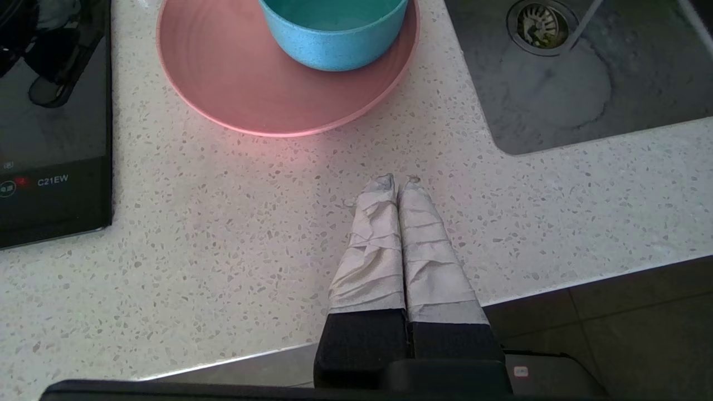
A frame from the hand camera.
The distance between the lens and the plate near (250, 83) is 290 millimeters.
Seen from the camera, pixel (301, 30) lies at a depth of 251 millimeters.
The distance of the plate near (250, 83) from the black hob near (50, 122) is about 162 millimeters.
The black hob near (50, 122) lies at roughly 285 millimeters from the camera.
